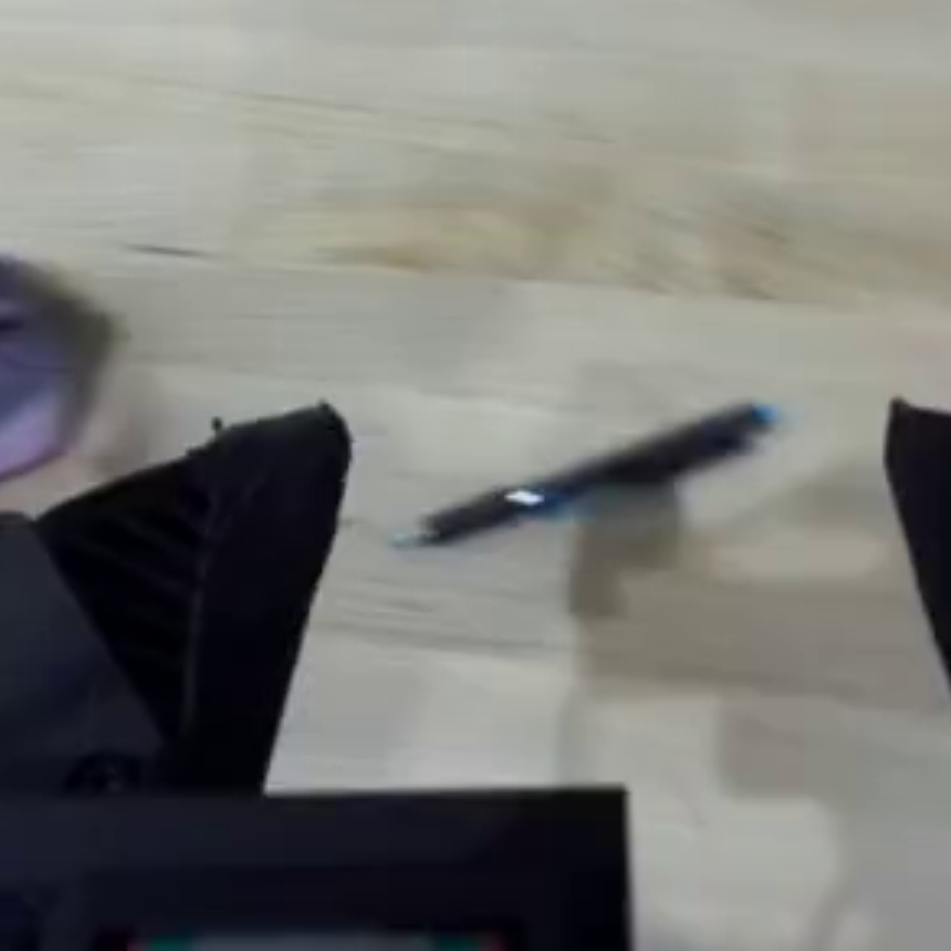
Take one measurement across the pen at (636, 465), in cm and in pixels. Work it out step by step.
Physical size ≈ 14.1 cm
Edge pixels: (407, 547), (775, 417)
Size in the image = √((775 − 407)² + (547 − 417)²) = 390 px
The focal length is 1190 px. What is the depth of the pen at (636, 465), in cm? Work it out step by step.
Depth = focal length × physical size ÷ size in the image = 1190 × 14.1 ÷ 390 = 43.0 cm
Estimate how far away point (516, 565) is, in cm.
42.7
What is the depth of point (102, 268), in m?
0.461
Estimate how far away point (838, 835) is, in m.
0.402
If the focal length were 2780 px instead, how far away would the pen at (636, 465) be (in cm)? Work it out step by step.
Depth = focal length × physical size ÷ size in the image = 2780 × 14.1 ÷ 390 = 100.5 cm
